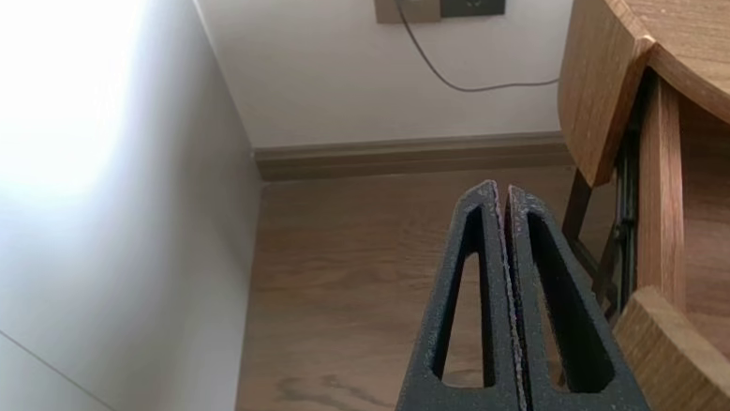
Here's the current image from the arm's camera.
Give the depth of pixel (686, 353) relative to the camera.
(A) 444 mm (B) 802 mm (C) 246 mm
C
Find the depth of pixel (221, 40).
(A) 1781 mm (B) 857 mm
B
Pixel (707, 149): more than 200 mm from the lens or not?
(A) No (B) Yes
B
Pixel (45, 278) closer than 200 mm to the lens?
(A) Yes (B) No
B
